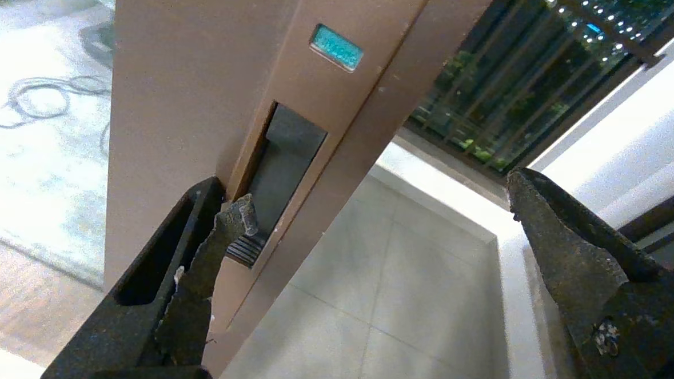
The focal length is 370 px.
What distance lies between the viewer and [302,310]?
1.25 m

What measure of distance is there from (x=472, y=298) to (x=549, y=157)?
28.15 inches

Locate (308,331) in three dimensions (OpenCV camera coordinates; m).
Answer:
(-0.095, 0.472, 1.214)

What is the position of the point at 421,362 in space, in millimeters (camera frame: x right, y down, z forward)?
(305, 628, 1312)

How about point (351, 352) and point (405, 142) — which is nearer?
point (351, 352)

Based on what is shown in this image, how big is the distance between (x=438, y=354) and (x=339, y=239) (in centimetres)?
57.4

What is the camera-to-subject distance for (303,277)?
4.330 ft

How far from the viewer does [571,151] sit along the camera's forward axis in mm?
1503

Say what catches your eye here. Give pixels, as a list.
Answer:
- black-barred window (521, 74)
- recessed handle (287, 155)

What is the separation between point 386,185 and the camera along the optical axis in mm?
1812

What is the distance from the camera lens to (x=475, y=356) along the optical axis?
141.2cm

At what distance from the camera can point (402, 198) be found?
180.7 centimetres

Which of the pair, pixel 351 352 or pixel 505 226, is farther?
pixel 505 226

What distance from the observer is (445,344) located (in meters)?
1.40

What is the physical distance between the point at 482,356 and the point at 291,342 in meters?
0.79

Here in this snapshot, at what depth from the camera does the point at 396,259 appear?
155.7 centimetres

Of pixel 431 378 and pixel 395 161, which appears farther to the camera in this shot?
pixel 395 161

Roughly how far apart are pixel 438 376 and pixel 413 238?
584 millimetres
